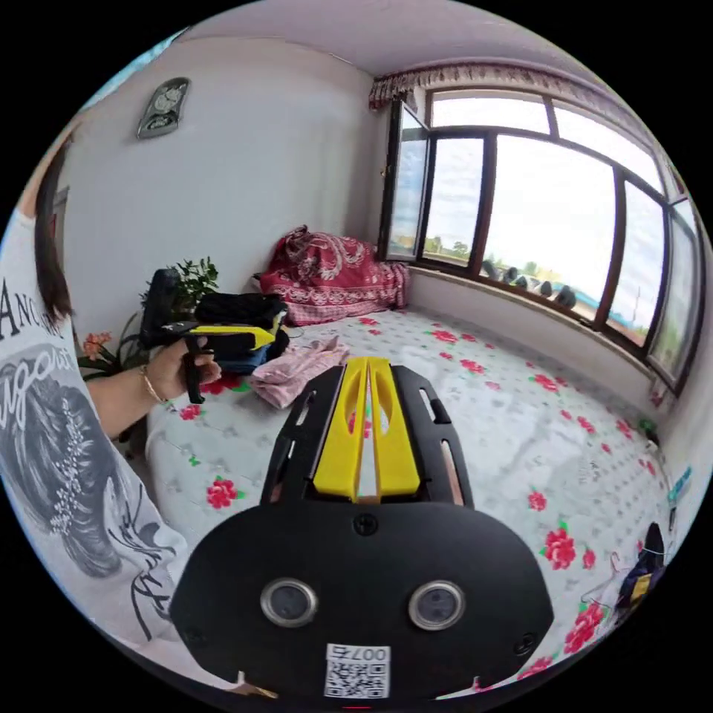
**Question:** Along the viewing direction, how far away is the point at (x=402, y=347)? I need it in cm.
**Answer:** Around 133.1 cm

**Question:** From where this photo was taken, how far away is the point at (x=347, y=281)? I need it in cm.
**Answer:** Around 156.5 cm

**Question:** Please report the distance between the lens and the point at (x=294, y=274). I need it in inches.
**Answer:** Around 55.2 in

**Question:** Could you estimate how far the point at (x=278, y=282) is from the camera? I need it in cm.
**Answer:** Around 133.6 cm

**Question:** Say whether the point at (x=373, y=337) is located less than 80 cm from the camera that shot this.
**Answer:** No

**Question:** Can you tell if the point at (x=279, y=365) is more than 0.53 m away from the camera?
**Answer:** Yes

